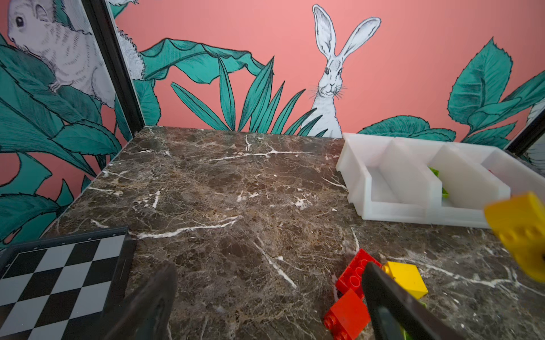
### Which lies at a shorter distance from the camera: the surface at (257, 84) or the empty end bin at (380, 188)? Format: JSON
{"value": "empty end bin at (380, 188)"}

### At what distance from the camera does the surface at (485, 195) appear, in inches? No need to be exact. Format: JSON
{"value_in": 13}

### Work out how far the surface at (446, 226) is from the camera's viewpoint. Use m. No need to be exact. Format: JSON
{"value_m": 0.36}

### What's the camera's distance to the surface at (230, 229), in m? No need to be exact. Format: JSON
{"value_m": 0.31}

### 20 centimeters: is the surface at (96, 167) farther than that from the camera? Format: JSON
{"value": true}

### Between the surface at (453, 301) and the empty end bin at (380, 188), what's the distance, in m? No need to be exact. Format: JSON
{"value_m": 0.20}

